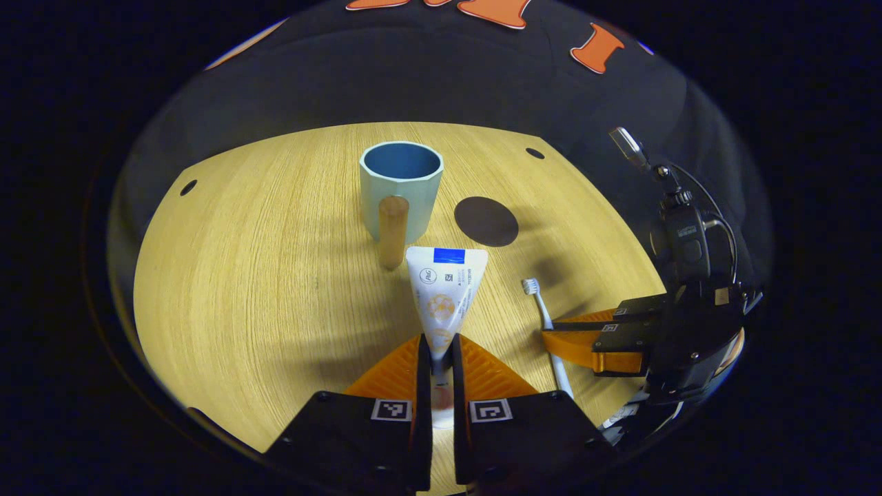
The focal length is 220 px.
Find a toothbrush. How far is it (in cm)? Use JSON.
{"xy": [544, 317], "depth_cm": 23.5}
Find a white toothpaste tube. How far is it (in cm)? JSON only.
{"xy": [442, 296], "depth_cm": 13.8}
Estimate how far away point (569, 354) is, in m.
0.17
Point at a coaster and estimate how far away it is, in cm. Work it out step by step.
Location: (486, 221)
Edges: (456, 206), (517, 236)
Apparent span = √((517 − 456)² + (236 − 206)²) = 68 px
True span ≈ 10.2 cm
Depth = focal length × true span / apparent span = 220 × 10.2 / 68 = 33.0 cm
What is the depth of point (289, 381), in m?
0.14
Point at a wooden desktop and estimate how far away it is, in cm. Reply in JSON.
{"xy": [262, 275], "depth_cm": 19.9}
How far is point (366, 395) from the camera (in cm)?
7.6
